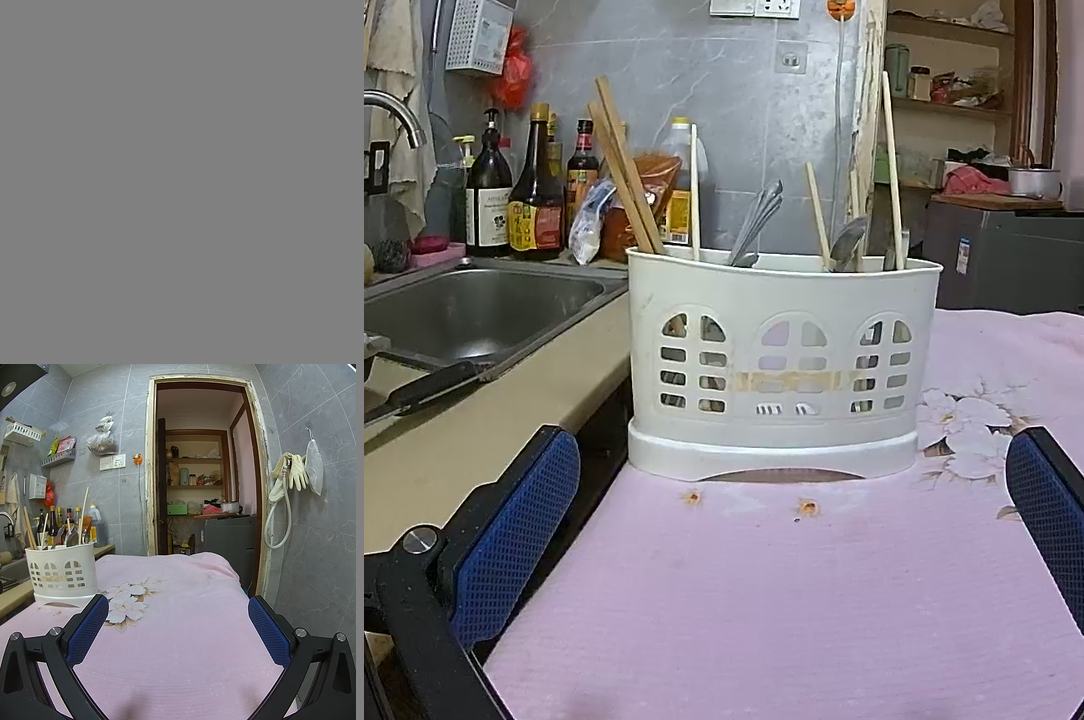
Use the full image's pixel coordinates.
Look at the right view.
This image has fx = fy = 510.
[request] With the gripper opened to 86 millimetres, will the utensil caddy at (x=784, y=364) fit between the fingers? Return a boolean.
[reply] false
